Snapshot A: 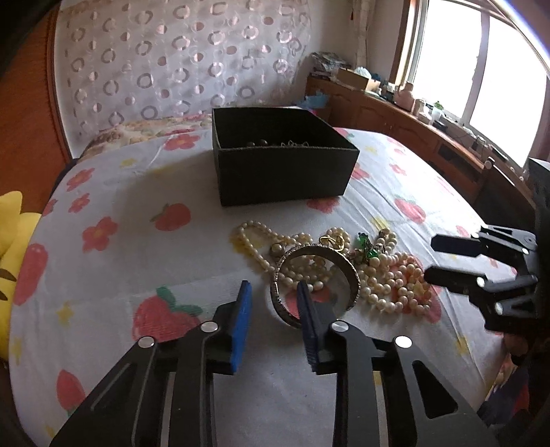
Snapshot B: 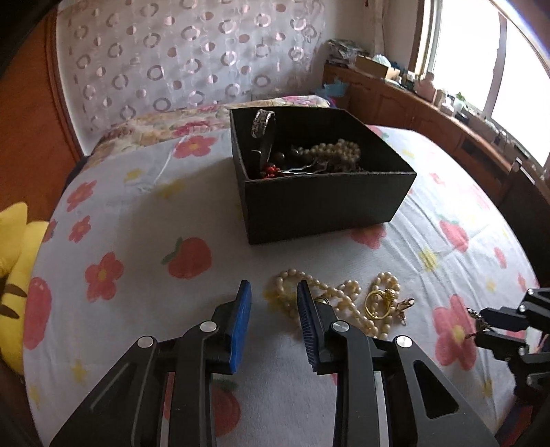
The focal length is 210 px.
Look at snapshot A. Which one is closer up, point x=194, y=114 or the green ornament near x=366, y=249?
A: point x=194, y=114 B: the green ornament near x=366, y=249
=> B
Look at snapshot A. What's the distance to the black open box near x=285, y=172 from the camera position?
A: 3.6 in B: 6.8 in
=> B
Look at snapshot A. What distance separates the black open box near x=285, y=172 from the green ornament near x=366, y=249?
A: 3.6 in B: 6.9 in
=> A
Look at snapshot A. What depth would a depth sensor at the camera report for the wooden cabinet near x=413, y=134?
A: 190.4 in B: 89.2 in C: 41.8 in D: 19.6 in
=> C
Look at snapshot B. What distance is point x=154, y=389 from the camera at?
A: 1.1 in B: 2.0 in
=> B
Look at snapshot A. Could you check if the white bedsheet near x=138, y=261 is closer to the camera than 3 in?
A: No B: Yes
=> A
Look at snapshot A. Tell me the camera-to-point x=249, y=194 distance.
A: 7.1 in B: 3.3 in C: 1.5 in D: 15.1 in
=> A
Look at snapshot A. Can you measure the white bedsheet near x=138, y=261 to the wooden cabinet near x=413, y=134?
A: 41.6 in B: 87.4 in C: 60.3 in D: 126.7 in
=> C
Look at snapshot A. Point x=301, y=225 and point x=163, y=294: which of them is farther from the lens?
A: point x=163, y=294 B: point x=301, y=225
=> B
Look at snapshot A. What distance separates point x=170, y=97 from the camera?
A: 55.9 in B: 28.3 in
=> A
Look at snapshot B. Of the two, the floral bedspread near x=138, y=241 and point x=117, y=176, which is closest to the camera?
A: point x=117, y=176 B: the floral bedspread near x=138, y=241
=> B
